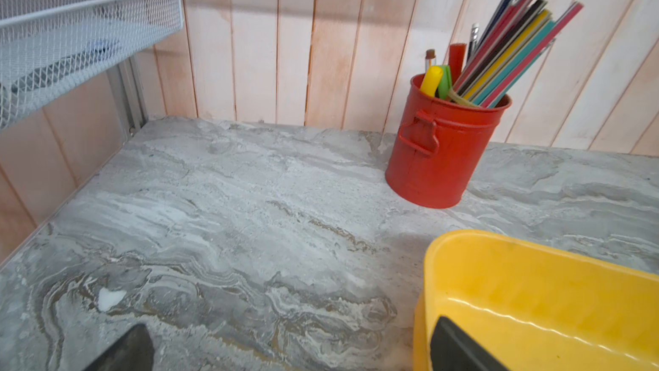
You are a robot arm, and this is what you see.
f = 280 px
Distance between end-effector fingertips and the yellow tub at (596, 329)?
1: 25.8 centimetres 2: 254.7 centimetres 3: 118.7 centimetres 4: 55.3 centimetres
Answer: 1
